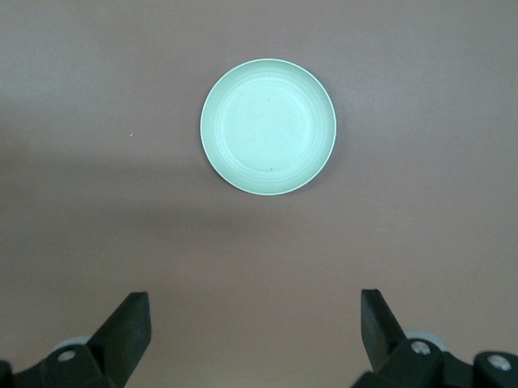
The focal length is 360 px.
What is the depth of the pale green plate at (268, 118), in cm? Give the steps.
Actual span: about 22.5 cm
Edges: (268, 59), (268, 194)
Span in pixels = 194 - 59 = 135 px
Depth = focal length * actual span / span in pixels = 360 * 22.5 / 135 = 60.0 cm
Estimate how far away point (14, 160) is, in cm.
63.2
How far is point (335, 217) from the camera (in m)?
0.635
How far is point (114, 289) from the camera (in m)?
0.657
